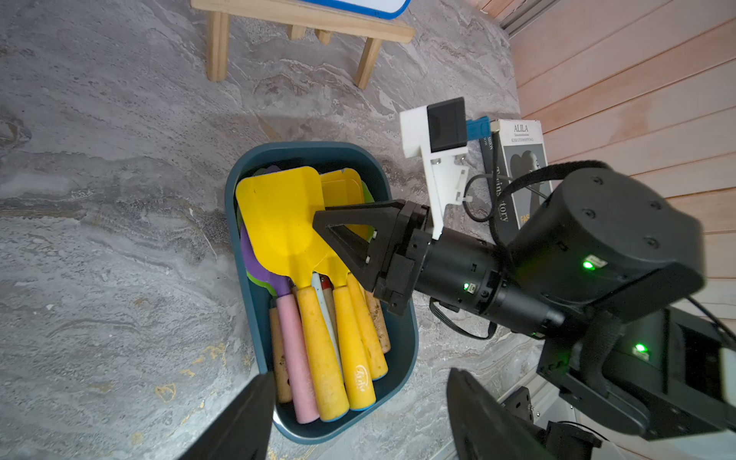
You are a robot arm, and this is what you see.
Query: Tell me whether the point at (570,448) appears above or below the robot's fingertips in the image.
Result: In the image, the point at (570,448) is below the robot's fingertips.
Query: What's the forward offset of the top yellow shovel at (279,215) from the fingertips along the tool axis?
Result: Still 14.2 cm.
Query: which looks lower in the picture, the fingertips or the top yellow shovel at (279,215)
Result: The fingertips are lower in the picture.
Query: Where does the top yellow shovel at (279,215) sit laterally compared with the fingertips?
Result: About 7.0 cm to the left, I think.
